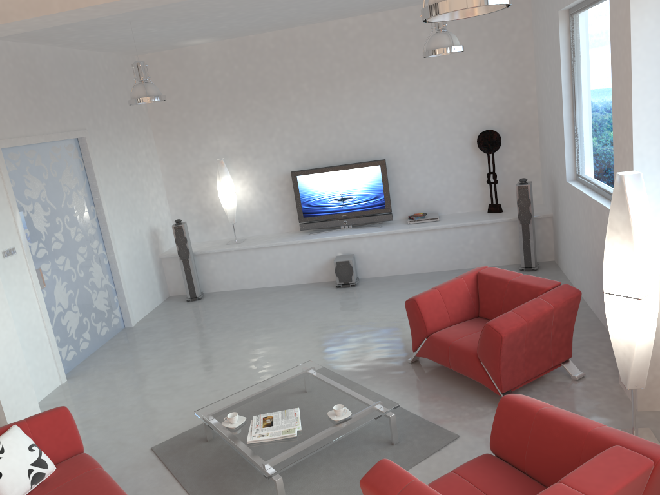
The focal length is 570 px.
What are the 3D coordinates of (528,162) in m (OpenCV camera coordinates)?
(2.72, -1.17, 7.85)

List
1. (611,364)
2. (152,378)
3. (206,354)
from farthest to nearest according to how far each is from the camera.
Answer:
(206,354), (152,378), (611,364)

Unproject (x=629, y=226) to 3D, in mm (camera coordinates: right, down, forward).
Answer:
(1730, -121, 3302)

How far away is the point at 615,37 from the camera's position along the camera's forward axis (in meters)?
3.73

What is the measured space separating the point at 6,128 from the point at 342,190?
13.8ft

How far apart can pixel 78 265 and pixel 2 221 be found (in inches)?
51.7

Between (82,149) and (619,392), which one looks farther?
(82,149)

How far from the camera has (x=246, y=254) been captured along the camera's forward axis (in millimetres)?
8217

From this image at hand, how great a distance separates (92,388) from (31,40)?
3640 millimetres

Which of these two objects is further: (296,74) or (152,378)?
(296,74)

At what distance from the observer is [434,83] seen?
25.5 feet

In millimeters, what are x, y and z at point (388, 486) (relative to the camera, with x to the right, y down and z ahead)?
(272, 1113, 2664)

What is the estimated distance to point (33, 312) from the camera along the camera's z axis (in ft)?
18.8

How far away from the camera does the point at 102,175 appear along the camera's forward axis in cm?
717

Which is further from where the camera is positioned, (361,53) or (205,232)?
(205,232)

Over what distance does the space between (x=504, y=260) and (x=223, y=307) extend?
383 centimetres

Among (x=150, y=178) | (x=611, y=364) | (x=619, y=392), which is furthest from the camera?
(x=150, y=178)

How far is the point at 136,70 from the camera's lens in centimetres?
577

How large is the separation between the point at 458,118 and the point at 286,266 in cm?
315

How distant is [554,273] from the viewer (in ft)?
23.2

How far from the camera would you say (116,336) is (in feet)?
23.7

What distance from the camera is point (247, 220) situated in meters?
8.71

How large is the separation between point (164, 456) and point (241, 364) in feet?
5.09
